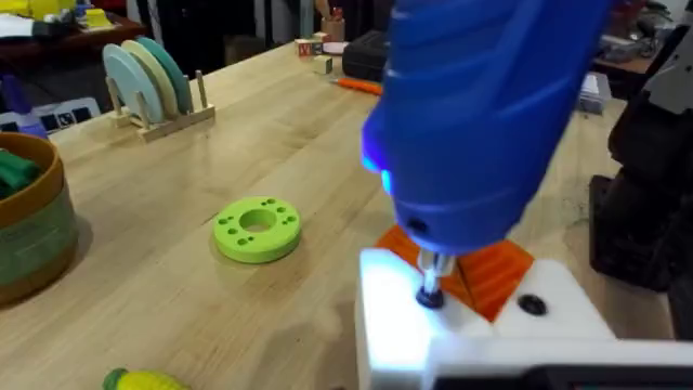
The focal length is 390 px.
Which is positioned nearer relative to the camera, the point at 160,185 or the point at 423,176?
the point at 423,176

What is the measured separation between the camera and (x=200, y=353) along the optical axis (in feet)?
1.008

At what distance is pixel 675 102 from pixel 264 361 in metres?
0.397

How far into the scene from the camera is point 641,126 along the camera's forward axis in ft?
1.181

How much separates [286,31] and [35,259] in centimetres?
258.2

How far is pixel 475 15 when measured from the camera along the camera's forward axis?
0.096 m

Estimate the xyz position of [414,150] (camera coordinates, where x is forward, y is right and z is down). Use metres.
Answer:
(0.114, 0.020, -0.014)

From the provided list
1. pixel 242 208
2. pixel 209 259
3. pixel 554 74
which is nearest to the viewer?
pixel 554 74

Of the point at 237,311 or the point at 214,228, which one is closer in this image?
the point at 237,311

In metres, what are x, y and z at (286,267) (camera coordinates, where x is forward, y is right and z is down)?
(0.385, -0.056, 0.066)

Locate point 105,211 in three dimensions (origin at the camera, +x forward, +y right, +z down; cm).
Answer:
(43.5, -26.2, 1.4)

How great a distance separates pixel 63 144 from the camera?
544mm

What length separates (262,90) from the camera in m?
0.742

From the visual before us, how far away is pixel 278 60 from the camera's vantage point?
0.897 m

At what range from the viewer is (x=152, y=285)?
357mm

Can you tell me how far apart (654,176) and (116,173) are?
58.9cm

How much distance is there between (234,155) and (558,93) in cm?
49.2

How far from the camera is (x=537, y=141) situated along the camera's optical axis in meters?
0.108

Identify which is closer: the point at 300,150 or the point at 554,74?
the point at 554,74

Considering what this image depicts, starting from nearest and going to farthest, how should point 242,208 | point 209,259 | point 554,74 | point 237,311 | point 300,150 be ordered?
point 554,74, point 237,311, point 209,259, point 242,208, point 300,150

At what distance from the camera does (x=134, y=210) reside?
17.29 inches

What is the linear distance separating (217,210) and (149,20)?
2.231m

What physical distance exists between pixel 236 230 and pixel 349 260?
0.384 ft
